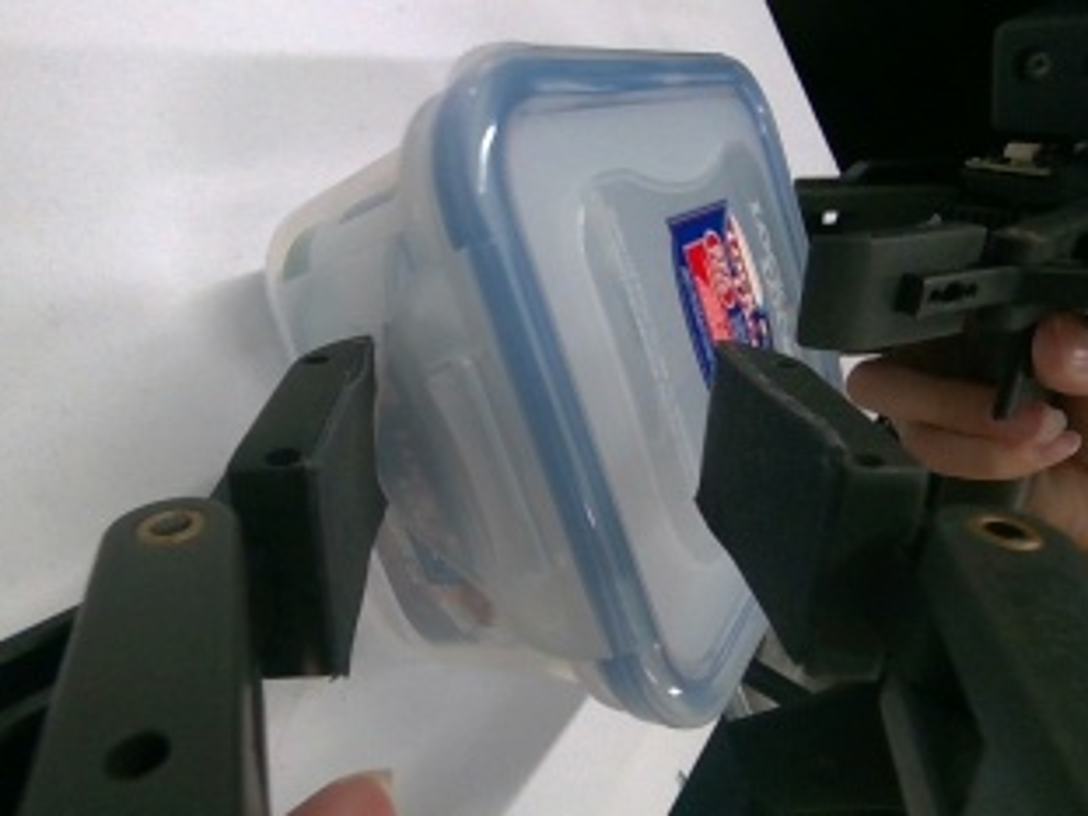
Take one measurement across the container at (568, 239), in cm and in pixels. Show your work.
Real span: about 9.4 cm
Edges: (479, 54), (661, 723)
Span in pixels = sqrt((661 - 479)^2 + (723 - 54)^2) = 693 px
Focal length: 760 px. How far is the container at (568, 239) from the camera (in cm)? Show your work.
Distance from the camera = focal length * real span / span in pixels = 760 * 9.4 / 693 = 10.3 cm
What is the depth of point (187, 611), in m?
0.062
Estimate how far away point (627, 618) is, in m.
0.107
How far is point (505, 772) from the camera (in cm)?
13.9
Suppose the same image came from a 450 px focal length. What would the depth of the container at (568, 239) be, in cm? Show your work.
Distance from the camera = focal length * real span / span in pixels = 450 * 9.4 / 693 = 6.1 cm
